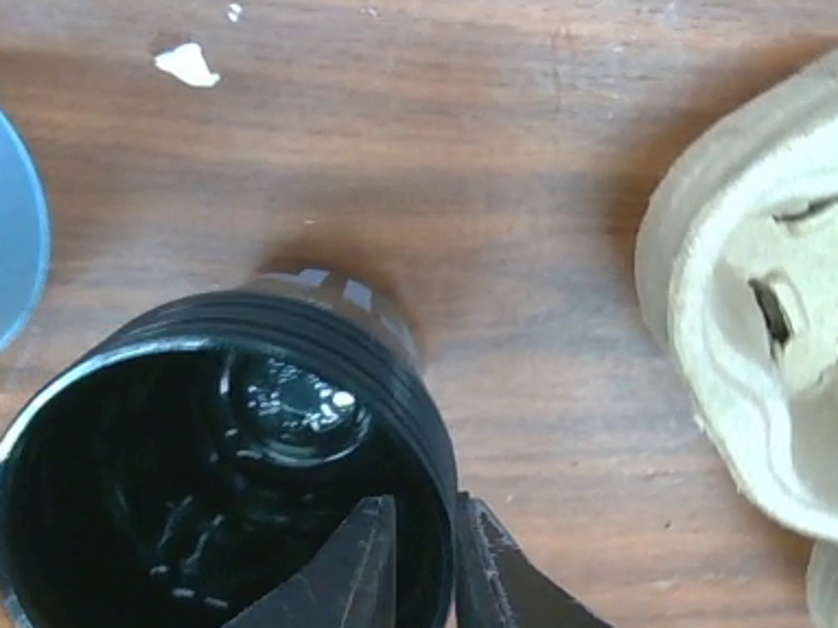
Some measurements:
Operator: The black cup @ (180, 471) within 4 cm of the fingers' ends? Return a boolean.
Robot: false
